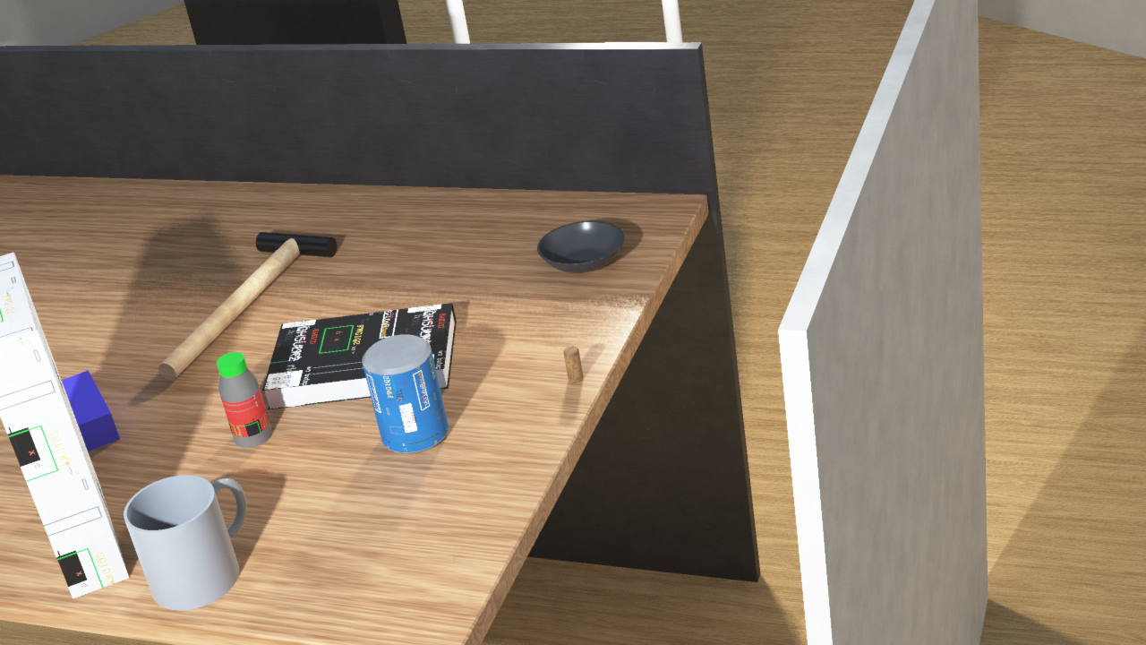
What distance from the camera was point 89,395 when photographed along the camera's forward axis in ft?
6.228

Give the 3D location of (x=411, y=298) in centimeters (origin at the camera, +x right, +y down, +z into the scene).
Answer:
(-20.1, -3.0, 205.5)

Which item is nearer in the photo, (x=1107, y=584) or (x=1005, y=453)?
(x=1107, y=584)

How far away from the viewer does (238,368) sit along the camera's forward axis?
1.782 meters

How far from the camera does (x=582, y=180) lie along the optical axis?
2227 mm

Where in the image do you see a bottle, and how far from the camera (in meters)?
(243, 401), 1.794 meters

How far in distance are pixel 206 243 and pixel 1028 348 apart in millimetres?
1488

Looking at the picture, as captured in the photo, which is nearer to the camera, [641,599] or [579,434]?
[579,434]

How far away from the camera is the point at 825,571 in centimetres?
126.9

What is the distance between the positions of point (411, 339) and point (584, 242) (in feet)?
1.327

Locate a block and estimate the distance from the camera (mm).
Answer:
(90,411), 1868 mm

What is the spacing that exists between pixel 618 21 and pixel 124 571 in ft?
10.357

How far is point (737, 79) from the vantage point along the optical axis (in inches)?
162.12

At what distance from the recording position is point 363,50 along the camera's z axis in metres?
2.228

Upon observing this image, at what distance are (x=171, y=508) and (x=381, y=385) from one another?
0.810ft

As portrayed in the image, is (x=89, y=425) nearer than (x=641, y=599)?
Yes

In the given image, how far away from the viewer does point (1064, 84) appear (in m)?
3.825

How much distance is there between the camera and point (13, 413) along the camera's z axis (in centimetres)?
152.9

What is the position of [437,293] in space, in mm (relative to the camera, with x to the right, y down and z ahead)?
(-169, -36, 2057)
